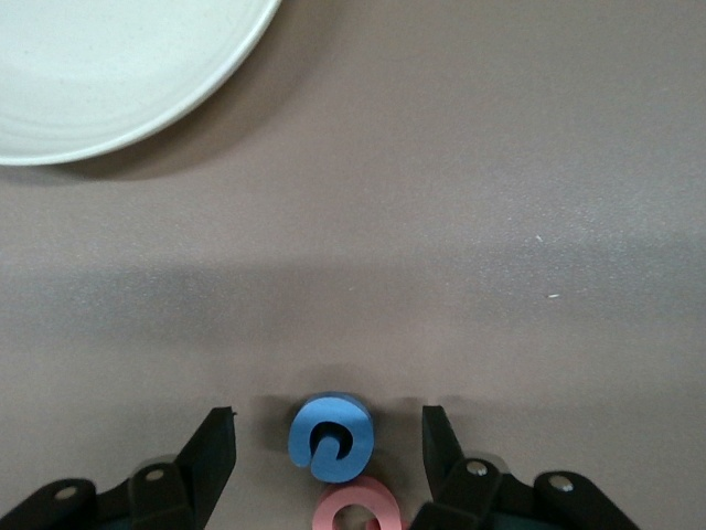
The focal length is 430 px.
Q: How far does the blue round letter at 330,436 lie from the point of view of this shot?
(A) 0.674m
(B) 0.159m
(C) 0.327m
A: B
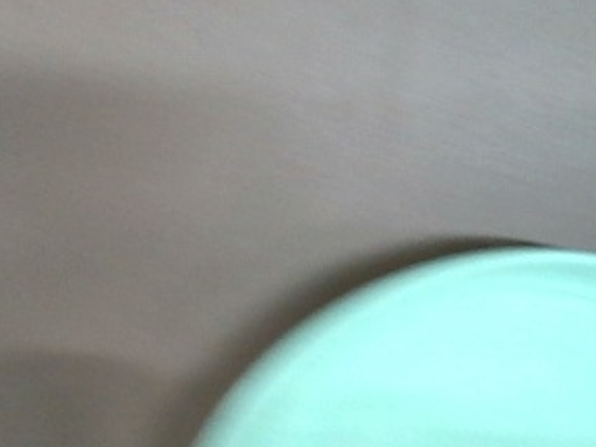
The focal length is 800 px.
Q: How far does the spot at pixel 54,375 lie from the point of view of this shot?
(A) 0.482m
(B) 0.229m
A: B
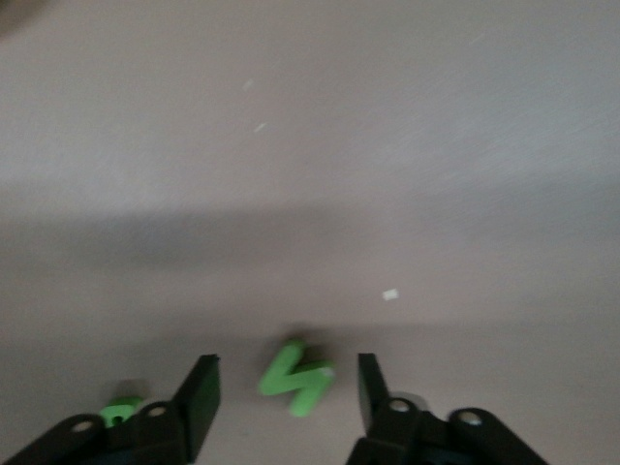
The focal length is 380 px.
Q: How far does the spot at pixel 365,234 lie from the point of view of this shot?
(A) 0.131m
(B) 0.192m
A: B
